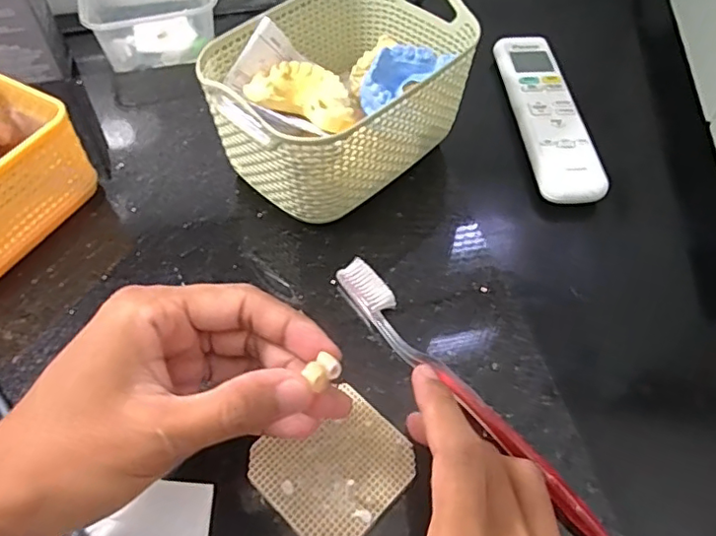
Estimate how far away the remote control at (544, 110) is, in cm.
44.9
